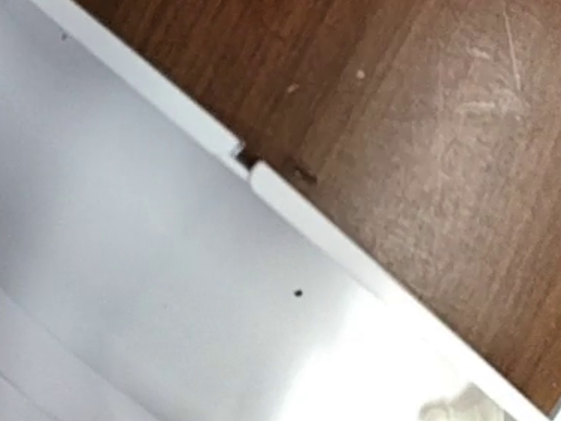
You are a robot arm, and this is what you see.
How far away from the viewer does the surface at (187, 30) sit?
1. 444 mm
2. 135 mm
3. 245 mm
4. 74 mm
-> 2.
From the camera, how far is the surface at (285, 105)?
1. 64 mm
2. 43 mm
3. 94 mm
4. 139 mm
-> 4.
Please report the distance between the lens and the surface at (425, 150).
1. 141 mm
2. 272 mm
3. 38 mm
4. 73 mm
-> 1.
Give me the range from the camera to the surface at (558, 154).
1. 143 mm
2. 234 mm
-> 1.
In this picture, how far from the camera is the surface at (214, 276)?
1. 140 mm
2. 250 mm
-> 1.
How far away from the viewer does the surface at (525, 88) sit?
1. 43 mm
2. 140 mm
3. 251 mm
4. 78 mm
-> 2.
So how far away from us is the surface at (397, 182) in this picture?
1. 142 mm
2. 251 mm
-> 1.
